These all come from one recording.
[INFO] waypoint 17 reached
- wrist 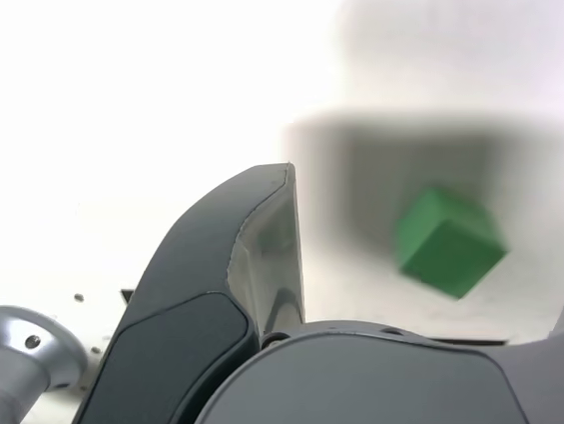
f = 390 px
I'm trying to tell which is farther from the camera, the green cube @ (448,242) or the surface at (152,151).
The surface at (152,151).
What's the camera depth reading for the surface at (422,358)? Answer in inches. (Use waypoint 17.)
2.3 inches.
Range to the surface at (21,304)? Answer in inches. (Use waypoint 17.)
13.2 inches.
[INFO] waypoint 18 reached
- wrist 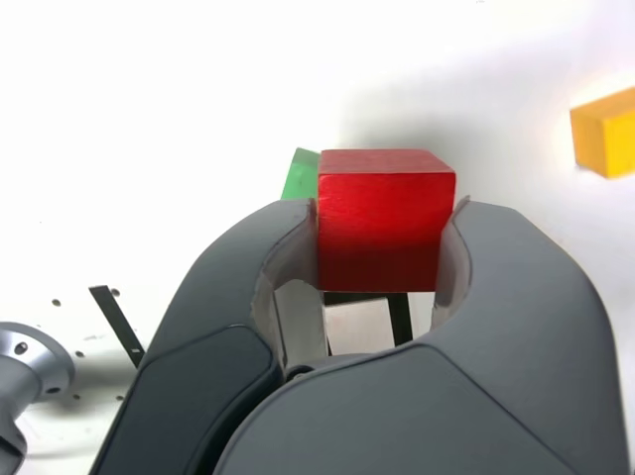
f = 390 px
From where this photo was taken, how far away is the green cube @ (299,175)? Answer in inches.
10.1 inches.
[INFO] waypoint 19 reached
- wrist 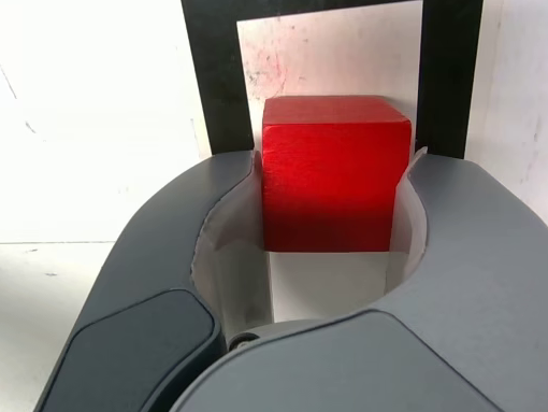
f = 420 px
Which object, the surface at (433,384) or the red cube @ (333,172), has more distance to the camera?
The red cube @ (333,172).
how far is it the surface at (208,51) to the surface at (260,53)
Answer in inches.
0.7 inches.
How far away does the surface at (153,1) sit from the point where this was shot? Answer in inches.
5.5 inches.
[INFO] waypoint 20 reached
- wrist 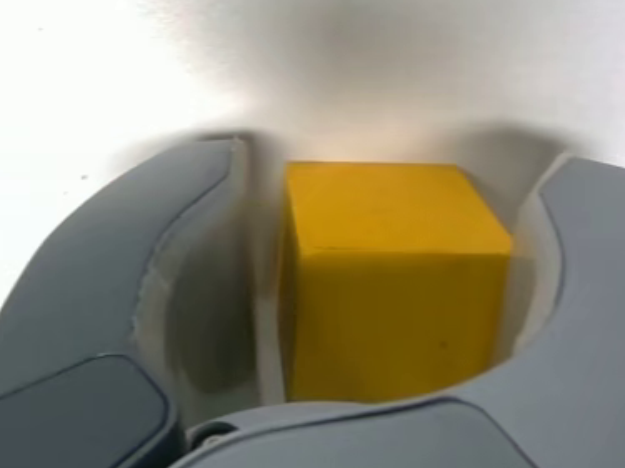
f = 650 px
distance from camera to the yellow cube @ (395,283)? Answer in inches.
4.4 inches.
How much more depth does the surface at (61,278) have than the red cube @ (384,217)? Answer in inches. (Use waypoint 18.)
9.7 inches.
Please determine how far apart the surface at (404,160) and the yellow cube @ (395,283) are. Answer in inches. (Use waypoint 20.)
1.8 inches.
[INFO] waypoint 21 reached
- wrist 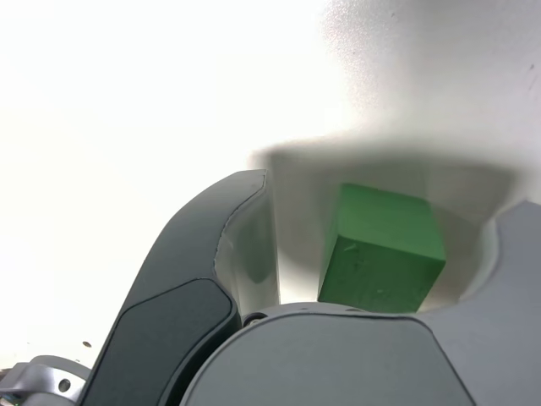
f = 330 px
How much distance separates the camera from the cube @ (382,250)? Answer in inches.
4.7 inches.
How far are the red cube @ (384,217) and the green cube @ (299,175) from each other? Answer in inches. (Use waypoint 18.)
6.0 inches.
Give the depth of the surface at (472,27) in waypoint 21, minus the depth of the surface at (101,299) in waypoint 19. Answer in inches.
1.3 inches.
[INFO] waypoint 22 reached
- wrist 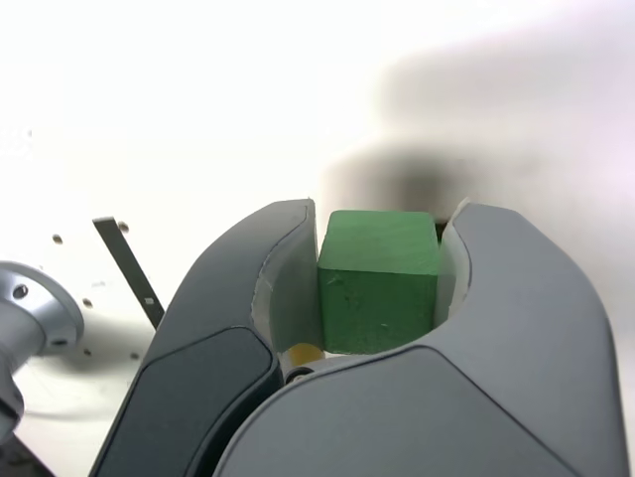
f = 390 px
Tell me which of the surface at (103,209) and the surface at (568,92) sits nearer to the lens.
The surface at (568,92).
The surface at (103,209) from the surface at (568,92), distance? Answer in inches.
12.4 inches.
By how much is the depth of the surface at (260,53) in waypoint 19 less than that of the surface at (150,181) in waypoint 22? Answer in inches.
5.0 inches.
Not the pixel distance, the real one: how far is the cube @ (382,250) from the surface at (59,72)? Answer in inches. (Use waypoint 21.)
6.4 inches.
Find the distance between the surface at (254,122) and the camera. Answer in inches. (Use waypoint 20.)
5.5 inches.
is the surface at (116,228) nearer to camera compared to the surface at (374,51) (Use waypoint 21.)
No.
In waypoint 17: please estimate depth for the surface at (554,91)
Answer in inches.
7.2 inches.
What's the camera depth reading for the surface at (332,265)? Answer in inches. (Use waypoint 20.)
4.3 inches.
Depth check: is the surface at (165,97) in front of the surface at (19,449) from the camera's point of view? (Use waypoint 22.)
Yes.
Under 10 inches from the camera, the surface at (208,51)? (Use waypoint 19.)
Yes.
